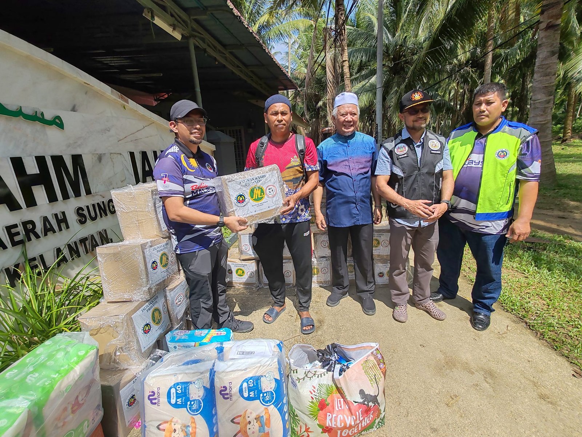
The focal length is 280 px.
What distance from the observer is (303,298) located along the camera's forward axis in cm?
288

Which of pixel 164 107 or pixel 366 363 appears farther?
pixel 164 107

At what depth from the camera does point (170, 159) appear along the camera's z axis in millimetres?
1999

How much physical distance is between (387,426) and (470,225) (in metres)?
1.81

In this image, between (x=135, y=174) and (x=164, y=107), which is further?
(x=164, y=107)

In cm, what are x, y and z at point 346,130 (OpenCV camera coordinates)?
(54, -85, 275)

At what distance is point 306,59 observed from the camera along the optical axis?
25203 millimetres

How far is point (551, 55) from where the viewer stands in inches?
231

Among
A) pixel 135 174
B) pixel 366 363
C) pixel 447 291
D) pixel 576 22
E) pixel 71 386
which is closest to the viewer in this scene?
pixel 71 386

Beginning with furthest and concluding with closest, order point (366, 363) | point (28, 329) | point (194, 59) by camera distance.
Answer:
point (194, 59) → point (28, 329) → point (366, 363)

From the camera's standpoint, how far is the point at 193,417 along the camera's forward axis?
4.76 ft

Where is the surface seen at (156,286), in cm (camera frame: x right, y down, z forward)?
(-106, 53, 223)

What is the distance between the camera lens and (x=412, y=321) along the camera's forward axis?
2811mm

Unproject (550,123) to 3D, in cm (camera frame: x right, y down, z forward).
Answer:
(601, -218, 657)

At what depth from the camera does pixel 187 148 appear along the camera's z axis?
2.16 meters

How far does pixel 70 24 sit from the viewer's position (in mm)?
5078

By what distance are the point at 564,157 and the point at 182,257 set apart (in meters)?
21.2

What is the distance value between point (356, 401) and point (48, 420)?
1.46 meters

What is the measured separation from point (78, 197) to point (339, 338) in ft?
9.93

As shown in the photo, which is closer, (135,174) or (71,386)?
(71,386)

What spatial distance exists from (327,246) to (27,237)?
9.69ft

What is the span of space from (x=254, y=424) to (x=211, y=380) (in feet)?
1.03

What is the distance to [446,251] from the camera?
2.96 meters
